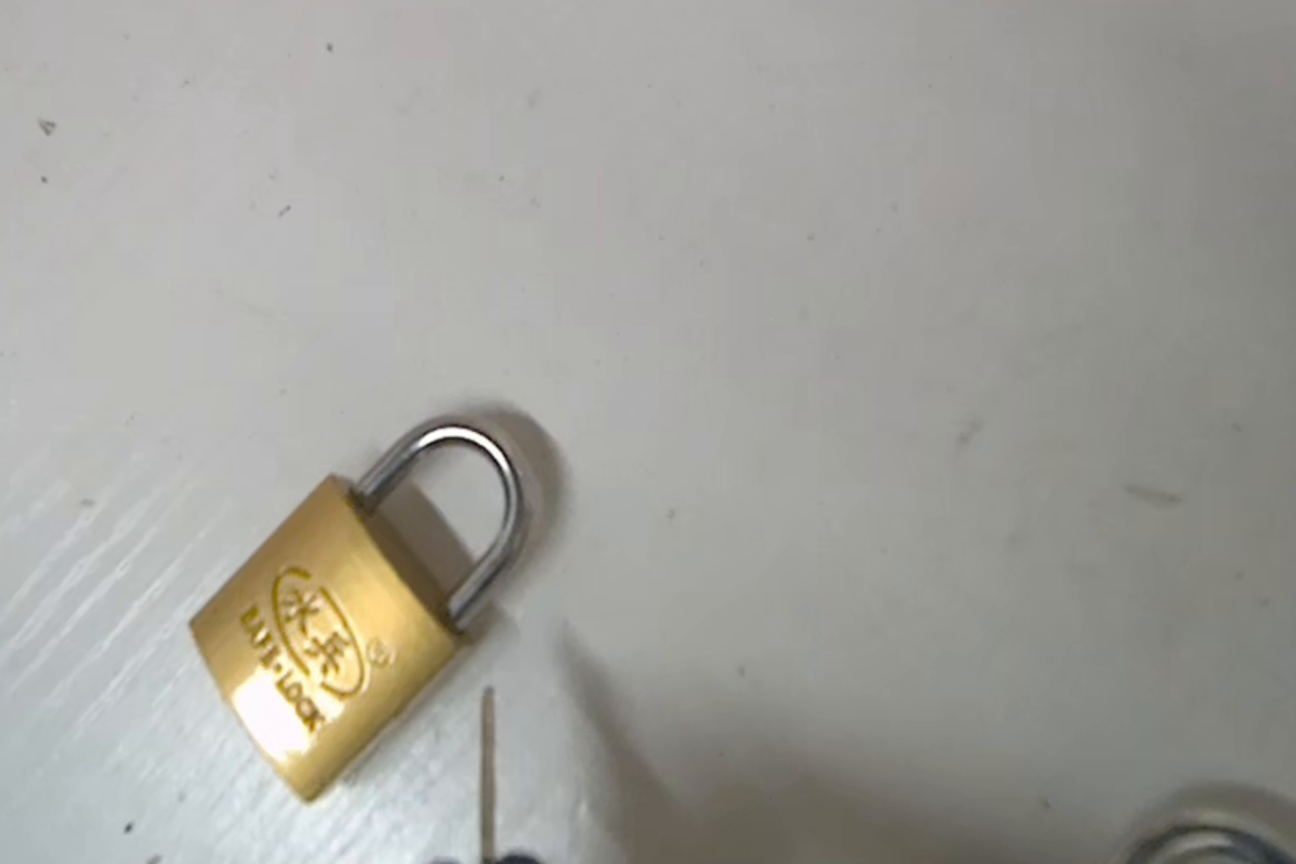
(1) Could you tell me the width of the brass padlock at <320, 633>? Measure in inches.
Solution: 0.9
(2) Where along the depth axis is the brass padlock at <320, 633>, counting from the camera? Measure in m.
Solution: 0.126
